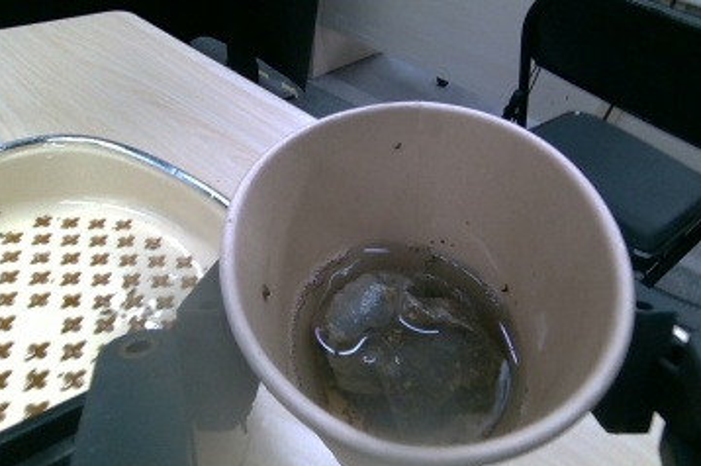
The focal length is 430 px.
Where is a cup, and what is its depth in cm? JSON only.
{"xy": [416, 173], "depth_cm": 11.1}
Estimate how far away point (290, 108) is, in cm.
48.0
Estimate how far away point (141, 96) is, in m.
0.458
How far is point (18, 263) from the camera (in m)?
0.168
